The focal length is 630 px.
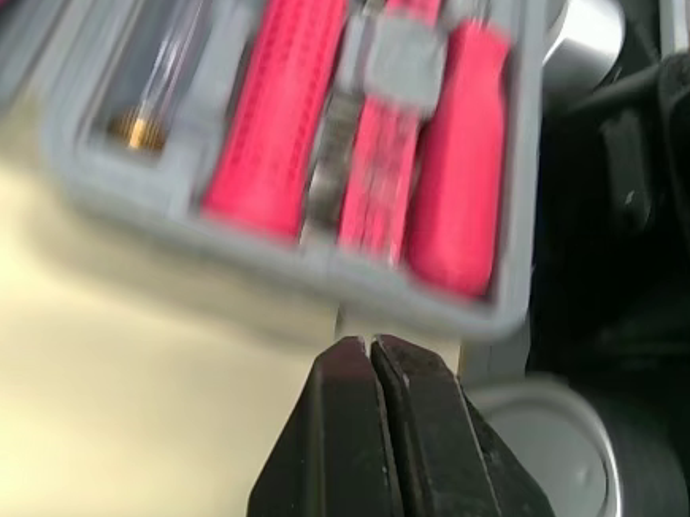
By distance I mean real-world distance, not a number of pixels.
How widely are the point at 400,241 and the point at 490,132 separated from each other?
46 millimetres

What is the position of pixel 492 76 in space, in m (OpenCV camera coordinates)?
(0.044, -0.054, 0.191)

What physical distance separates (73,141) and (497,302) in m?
0.106

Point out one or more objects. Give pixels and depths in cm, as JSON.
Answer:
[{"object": "case wall", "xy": [283, 262], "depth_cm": 14.3}]

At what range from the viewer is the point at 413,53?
0.188 m

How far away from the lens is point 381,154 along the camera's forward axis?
6.61 inches

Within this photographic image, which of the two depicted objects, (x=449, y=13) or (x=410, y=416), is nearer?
(x=410, y=416)

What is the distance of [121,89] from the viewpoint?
14.8 cm

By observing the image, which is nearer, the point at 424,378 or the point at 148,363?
the point at 424,378

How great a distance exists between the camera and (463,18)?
0.202 metres

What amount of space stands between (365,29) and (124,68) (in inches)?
2.85

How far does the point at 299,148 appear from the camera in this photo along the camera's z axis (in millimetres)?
160

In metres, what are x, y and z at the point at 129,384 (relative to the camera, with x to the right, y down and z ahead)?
(-0.050, 0.029, 0.140)

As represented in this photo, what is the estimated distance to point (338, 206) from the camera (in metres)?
0.163

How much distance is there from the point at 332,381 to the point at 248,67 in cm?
12.3

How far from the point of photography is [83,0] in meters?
0.149

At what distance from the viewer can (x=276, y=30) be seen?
0.171 metres

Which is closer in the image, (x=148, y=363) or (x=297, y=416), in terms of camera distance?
(x=297, y=416)
